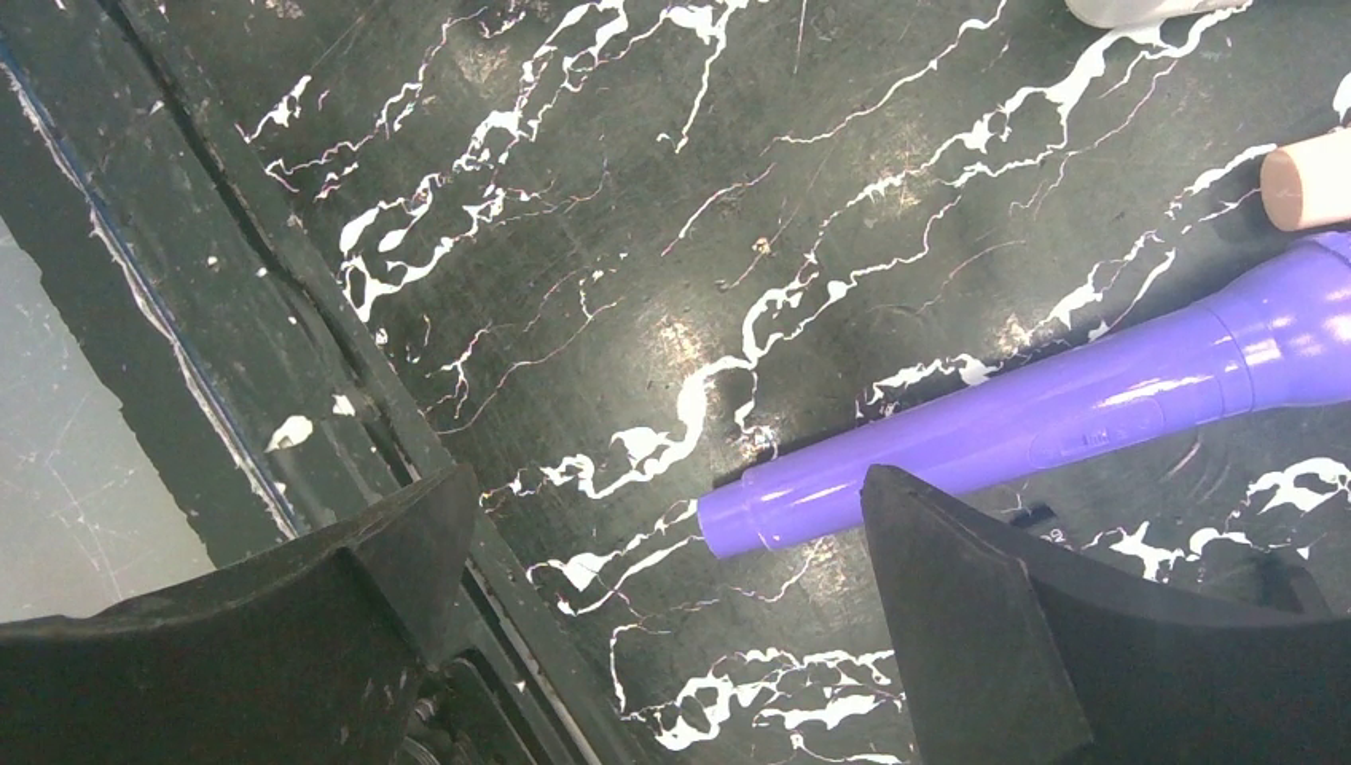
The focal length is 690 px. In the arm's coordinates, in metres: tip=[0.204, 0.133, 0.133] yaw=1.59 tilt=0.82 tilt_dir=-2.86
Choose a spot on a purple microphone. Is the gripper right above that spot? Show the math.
Purple microphone: at (1240, 354)
Going straight down, the gripper lands at: (750, 411)
Error right in the picture ≈ 0.144 m
Error up in the picture ≈ 0.024 m
Picture right, in the arm's axes = (cos(yaw), sin(yaw)) = (cos(1.59), sin(1.59)) = (-0.019, 1.000)
Picture up, in the arm's axes = (-sin(yaw), cos(yaw)) = (-1.000, -0.019)
Move = error right * picture right + error up * picture up = 0.144 * (-0.019, 1.000) + 0.024 * (-1.000, -0.019) = (-0.027, 0.144) m
New position = tip + move = (0.204, 0.133) + (-0.027, 0.144) = (0.177, 0.277) m
Distance to move = sqrt((-0.027)^2 + 0.144^2) = 0.147 m
Lined up (within 0.02 m)? 0.147 >= 0.02, so no
